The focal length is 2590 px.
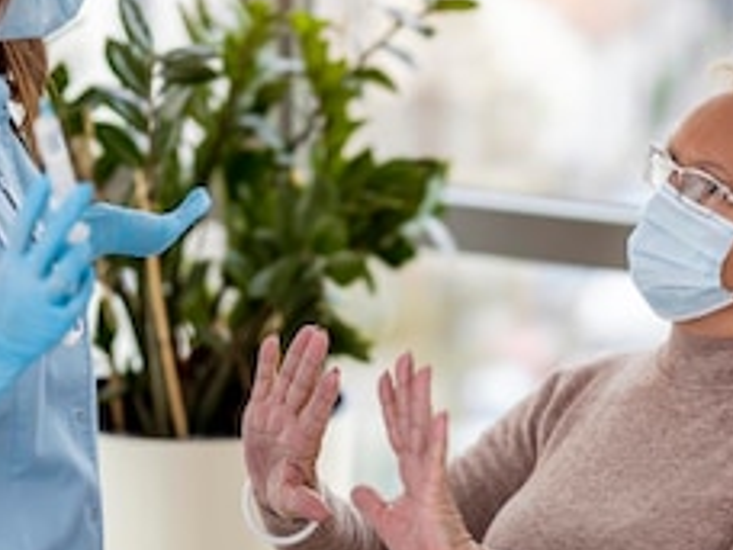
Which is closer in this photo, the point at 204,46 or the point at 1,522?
the point at 1,522

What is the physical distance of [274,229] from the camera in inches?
126

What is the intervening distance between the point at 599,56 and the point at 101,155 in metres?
0.92

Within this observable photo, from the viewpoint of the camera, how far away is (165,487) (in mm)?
3143

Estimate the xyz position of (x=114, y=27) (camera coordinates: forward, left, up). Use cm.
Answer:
(419, 41, 40)

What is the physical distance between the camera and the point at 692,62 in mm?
3764

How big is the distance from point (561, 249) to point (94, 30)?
0.87 m

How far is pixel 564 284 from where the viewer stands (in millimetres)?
3897

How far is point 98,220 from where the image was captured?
2373mm

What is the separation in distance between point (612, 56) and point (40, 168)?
157cm

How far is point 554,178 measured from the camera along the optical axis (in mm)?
3912

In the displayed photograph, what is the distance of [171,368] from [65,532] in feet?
3.12

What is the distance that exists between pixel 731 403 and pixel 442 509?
0.35 meters

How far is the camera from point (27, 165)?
7.75ft

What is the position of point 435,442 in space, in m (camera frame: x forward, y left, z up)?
(2.15, -0.06, -0.14)

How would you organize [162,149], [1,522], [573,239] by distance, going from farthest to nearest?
[573,239] → [162,149] → [1,522]

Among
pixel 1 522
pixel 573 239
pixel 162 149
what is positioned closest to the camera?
pixel 1 522

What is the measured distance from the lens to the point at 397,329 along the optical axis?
4.04m

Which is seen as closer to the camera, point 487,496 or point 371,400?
point 487,496

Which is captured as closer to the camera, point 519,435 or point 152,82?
point 519,435

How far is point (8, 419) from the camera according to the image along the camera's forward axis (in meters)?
2.22

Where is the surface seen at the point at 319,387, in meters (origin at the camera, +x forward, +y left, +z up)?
(2.26, 0.04, -0.10)

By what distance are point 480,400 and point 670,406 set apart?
5.22 feet
